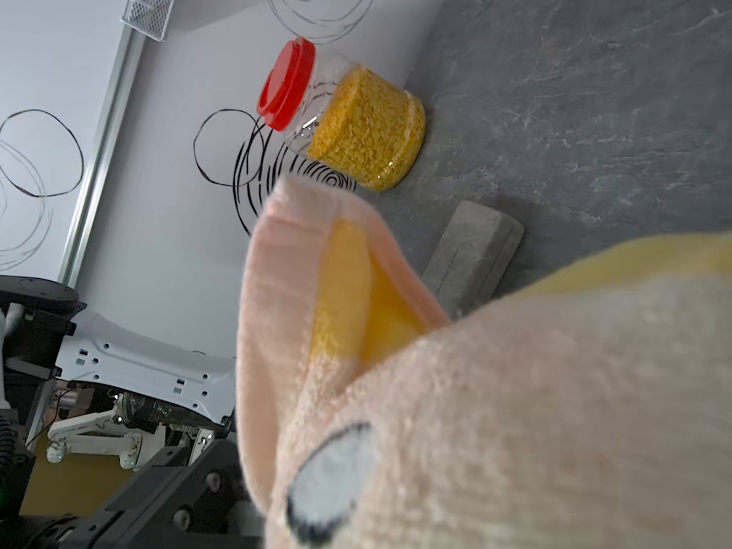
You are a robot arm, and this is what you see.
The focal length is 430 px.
**Question:** the depth at the spot at [628, 155]?
**Answer:** 0.355m.

**Question:** Is the spot at [142, 135] in front of the spot at [365, 105], as seen from the camera? True or false?
**Answer:** False.

**Question:** Identify the one closer to the camera: the spot at [686, 63] or the spot at [66, 311].
**Answer:** The spot at [686, 63].

**Question:** Find the distance between the spot at [626, 110] and the camera.
**Answer:** 0.368m.

**Question:** How far back from the lens is the spot at [71, 337]?
**Answer:** 0.417m.

